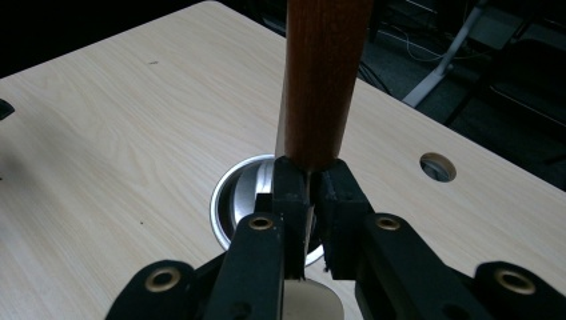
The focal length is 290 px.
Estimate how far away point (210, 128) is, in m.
0.394
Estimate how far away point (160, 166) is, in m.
0.353
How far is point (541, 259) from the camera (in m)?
0.325
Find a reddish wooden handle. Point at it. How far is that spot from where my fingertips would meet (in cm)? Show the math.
Where the fingertips would meet: pixel (305, 176), depth ≈ 11.2 cm
Reddish wooden handle: pixel (327, 23), depth ≈ 6.8 cm
Forward = object depth - fingertip depth = 6.8 - 11.2 = -4.4 cm
Right of the fingertips ≈ 0.2 cm
Down from the fingertips ≈ -3.9 cm
Distance = sqrt(forward^2 + right^2 + down^2) = sqrt((-4.4)^2 + 0.2^2 + (-3.9)^2) = 5.9 cm
